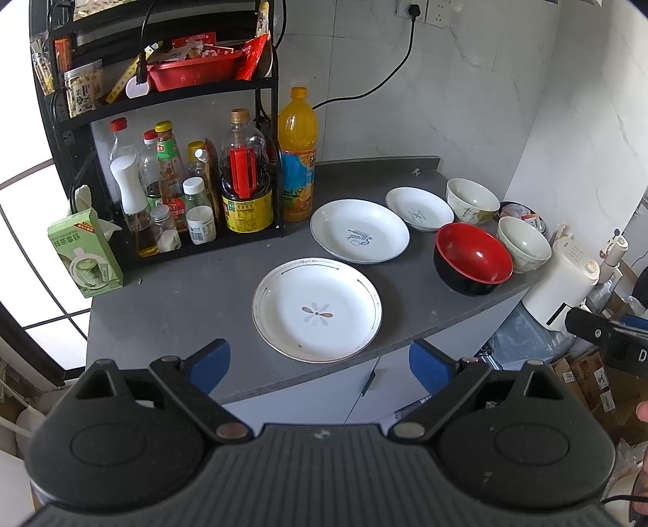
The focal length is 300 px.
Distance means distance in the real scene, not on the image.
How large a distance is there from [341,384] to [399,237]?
31.3 centimetres

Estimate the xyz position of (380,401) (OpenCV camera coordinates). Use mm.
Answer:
(160, 361, 753)

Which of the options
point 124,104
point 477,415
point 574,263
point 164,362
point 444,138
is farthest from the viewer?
point 444,138

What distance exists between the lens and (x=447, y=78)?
689mm

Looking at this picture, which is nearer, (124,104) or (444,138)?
(124,104)

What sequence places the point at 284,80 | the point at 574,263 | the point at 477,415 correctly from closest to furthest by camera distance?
the point at 477,415
the point at 284,80
the point at 574,263

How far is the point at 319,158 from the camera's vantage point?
75.6cm

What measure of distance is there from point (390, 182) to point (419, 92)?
0.927 feet

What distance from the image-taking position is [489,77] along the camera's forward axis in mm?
721

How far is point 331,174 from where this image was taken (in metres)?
0.786

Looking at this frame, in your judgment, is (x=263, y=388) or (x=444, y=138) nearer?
(x=263, y=388)

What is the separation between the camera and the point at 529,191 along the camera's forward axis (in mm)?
1078

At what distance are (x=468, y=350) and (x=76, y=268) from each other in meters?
0.965

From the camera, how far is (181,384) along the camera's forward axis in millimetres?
75

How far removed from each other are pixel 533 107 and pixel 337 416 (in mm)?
1341

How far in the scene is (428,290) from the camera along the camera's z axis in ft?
1.779

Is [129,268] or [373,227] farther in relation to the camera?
[373,227]

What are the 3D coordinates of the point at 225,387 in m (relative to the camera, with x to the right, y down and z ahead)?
(-0.135, 0.168, 0.387)

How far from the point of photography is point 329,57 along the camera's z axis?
1.846 feet

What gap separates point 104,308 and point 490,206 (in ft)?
2.980

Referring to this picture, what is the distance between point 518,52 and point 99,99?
1.206 metres

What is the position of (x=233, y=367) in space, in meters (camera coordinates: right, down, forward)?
(-0.127, 0.143, 0.409)

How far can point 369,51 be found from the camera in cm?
57.7
